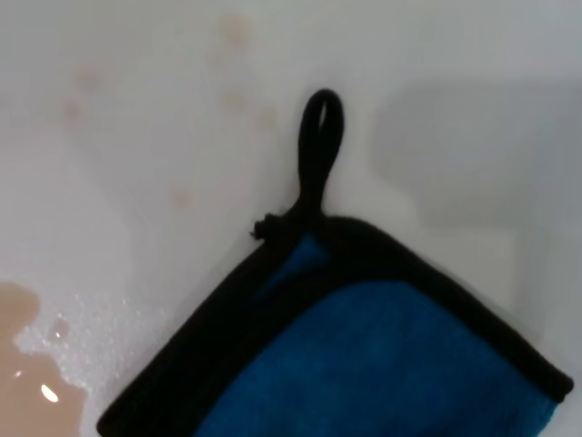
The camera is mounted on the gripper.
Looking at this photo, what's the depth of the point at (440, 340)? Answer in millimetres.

210 mm

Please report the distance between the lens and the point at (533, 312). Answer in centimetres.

21 cm

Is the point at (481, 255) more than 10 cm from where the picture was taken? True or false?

True

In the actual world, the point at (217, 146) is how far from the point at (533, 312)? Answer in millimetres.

135 mm

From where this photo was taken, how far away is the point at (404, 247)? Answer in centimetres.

21 cm

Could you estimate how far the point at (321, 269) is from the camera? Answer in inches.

8 in

